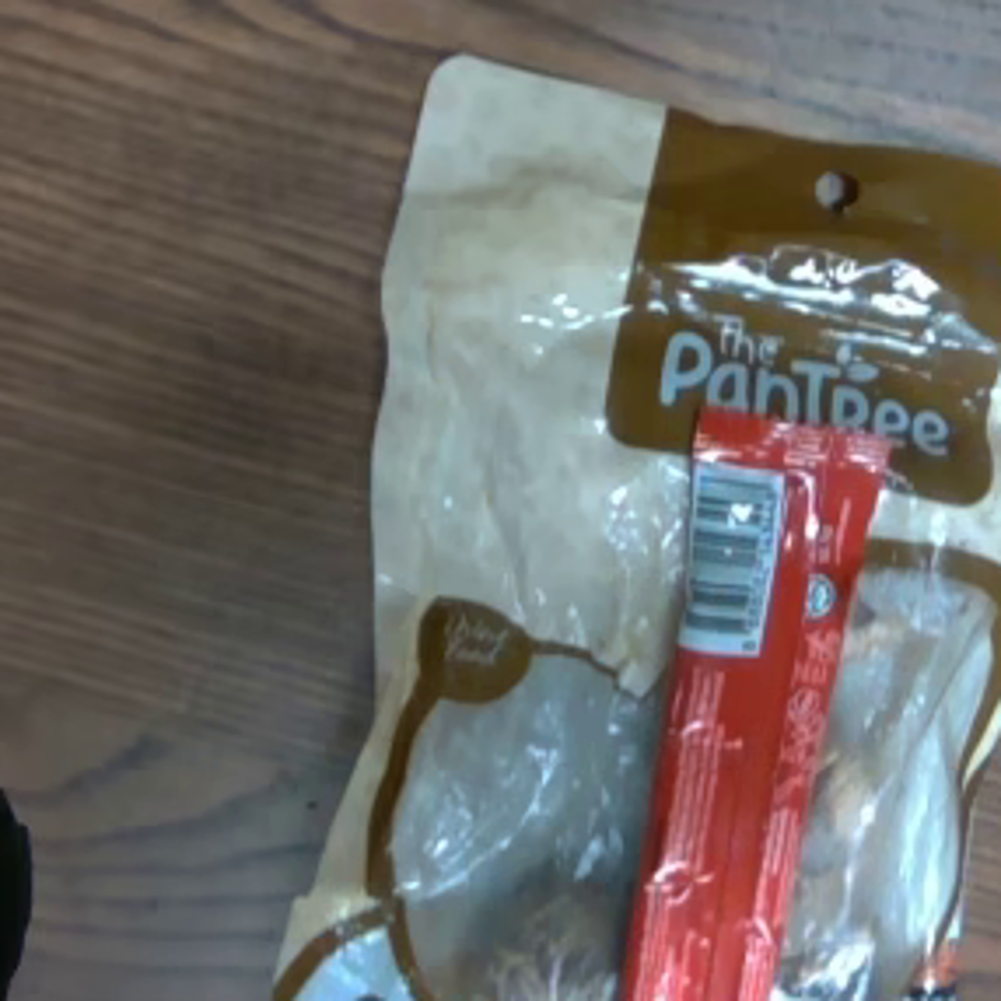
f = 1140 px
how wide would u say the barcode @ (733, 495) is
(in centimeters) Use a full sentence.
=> Measured across, the barcode @ (733, 495) comes to 1.4 centimetres.
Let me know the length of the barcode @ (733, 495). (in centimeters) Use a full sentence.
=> Physically, the barcode @ (733, 495) is about 3.2 centimetres in length.
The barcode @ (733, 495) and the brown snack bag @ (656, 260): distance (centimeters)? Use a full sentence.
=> As the crow flies, the barcode @ (733, 495) to the brown snack bag @ (656, 260) is 4.3 centimetres.
